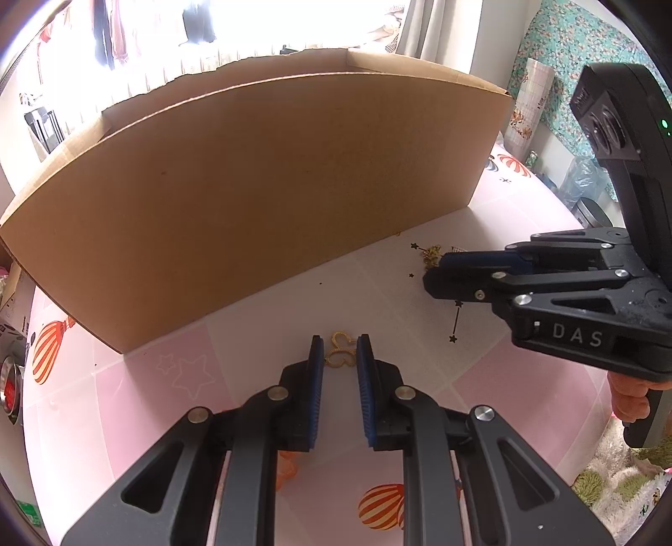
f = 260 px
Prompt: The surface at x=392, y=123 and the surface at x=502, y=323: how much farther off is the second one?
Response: About 1.6 in.

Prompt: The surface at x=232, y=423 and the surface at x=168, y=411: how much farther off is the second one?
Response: About 1.3 in.

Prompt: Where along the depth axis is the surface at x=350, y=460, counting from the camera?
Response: About 3.7 in.

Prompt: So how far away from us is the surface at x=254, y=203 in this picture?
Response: About 3.8 in.

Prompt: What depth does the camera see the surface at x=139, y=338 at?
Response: About 4.4 in.

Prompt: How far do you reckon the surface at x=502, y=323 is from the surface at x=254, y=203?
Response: About 6.0 in.

